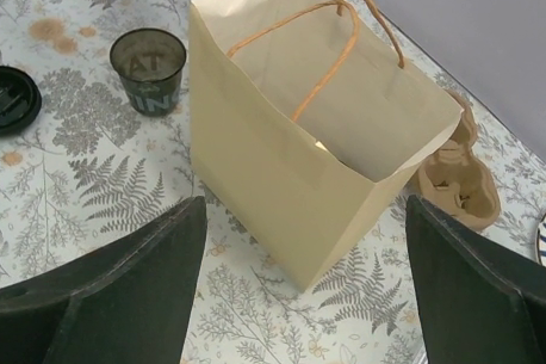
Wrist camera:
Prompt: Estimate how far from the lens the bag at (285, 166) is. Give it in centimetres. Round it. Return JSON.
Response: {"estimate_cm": 38}

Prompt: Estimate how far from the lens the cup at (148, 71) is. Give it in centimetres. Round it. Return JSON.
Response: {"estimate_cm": 64}

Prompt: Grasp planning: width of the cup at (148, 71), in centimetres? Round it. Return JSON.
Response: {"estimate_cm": 8}

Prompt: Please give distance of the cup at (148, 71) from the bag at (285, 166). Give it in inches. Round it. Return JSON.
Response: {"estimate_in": 14}

